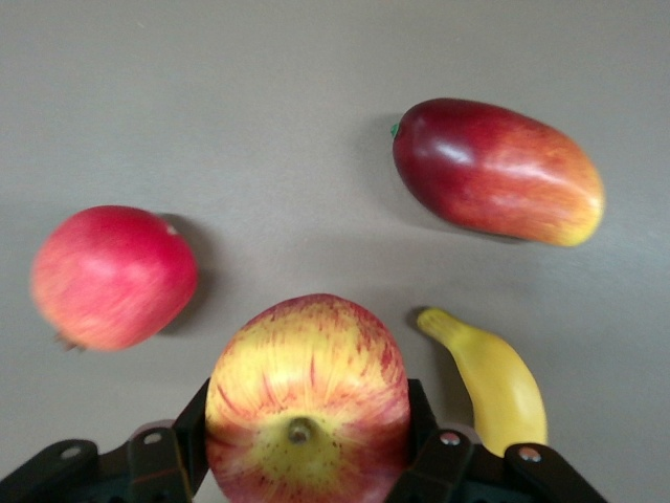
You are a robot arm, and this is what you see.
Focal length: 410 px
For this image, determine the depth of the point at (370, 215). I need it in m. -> 0.259 m.
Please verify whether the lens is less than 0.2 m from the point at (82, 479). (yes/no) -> Yes.
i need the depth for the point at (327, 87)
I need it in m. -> 0.256 m.
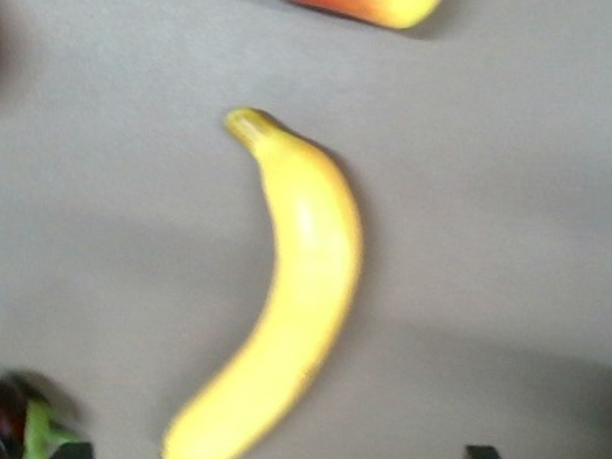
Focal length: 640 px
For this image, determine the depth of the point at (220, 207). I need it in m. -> 0.333 m.
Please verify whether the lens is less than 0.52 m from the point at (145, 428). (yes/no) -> Yes.
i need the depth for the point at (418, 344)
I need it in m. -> 0.326 m.
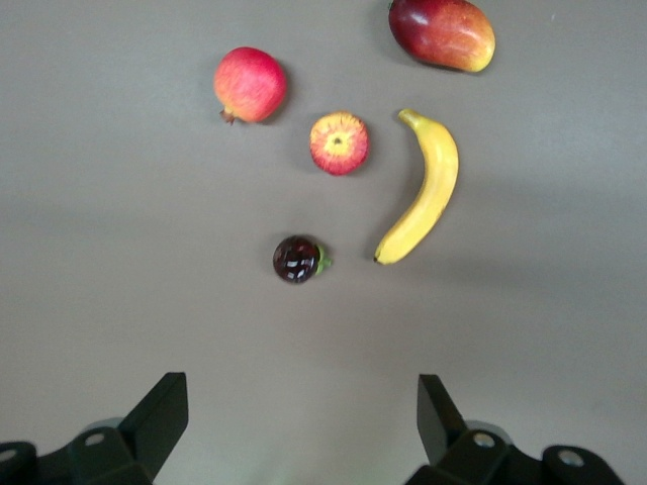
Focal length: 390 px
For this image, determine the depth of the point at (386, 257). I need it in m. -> 0.498 m.
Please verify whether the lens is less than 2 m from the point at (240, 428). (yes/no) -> Yes.
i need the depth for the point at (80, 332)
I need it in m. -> 0.592 m.
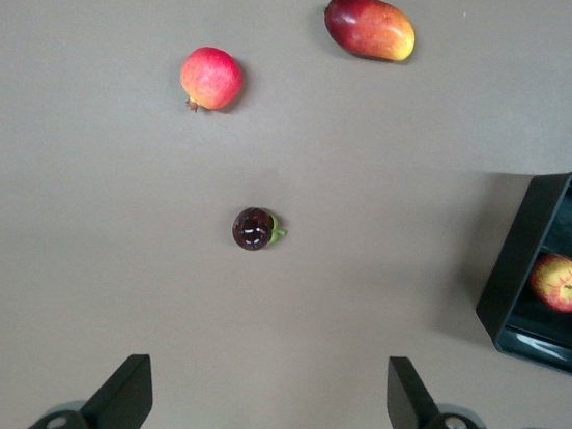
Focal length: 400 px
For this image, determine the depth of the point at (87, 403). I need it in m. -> 0.117 m.
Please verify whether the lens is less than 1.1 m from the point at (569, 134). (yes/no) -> Yes.
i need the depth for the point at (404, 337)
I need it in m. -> 0.614 m.
